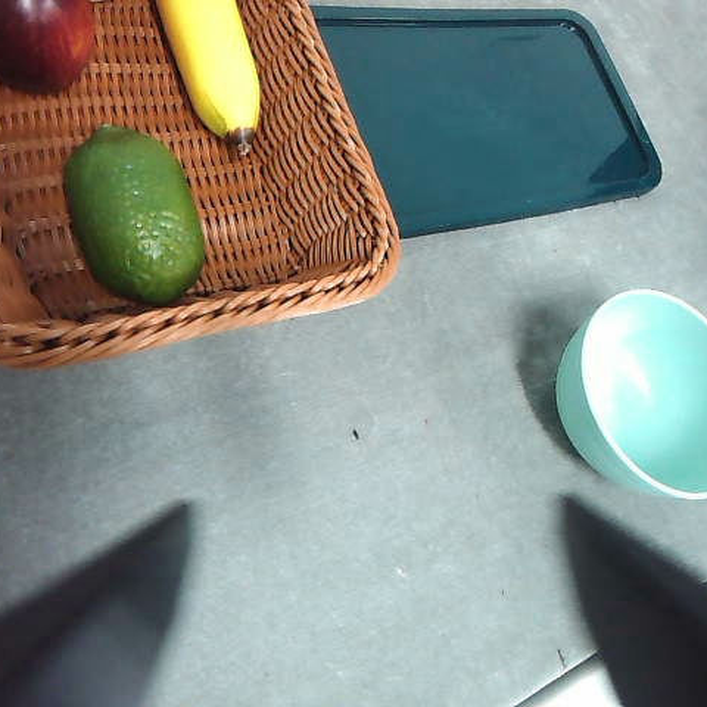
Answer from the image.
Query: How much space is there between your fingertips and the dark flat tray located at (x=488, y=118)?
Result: 399 mm
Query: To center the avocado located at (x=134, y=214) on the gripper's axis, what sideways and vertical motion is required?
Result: left 102 mm, up 28 mm
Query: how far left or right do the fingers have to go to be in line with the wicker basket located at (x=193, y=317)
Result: left 77 mm
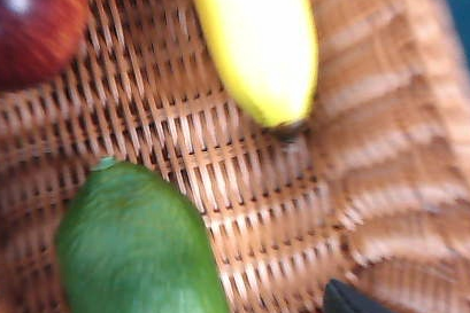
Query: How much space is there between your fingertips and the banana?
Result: 113 mm
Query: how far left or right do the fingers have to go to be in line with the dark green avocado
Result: left 5 mm
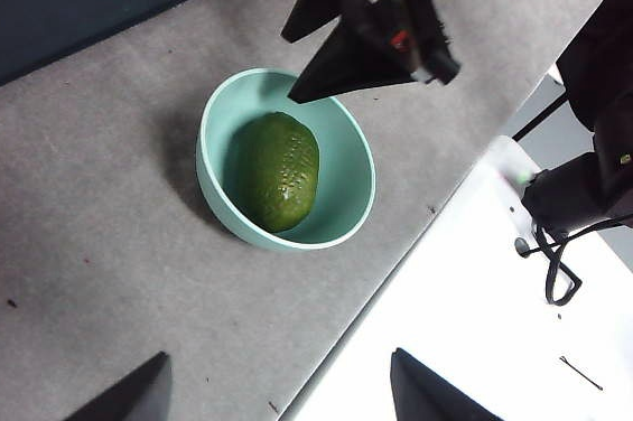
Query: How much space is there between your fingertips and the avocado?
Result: 205 mm
